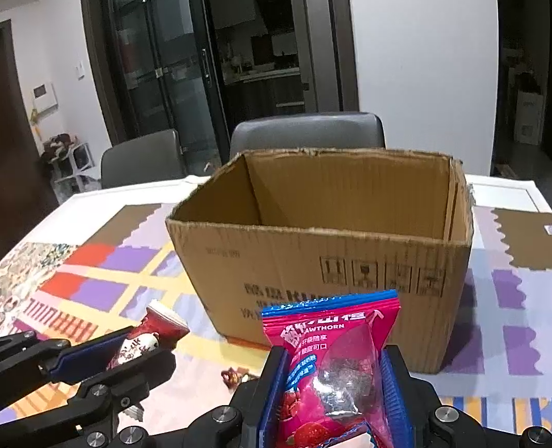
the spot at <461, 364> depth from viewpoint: 23.2 cm
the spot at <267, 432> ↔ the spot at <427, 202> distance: 28.3 cm
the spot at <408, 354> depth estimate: 22.5 cm
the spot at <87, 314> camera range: 42.0 cm
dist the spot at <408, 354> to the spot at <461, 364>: 6.4 cm
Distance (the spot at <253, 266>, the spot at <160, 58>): 179.7 cm
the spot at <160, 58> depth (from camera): 157.5 cm
